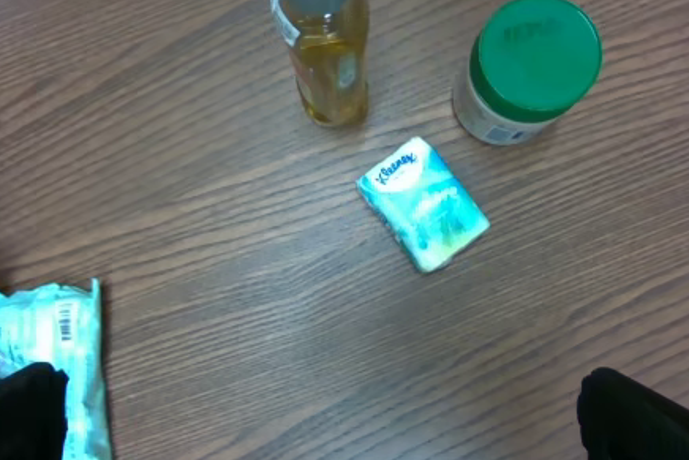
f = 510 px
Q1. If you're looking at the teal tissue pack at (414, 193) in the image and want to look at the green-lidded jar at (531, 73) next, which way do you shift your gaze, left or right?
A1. right

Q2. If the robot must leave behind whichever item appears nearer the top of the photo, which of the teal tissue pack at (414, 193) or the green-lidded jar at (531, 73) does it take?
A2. the teal tissue pack

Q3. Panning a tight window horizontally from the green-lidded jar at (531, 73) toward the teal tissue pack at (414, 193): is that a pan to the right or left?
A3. left

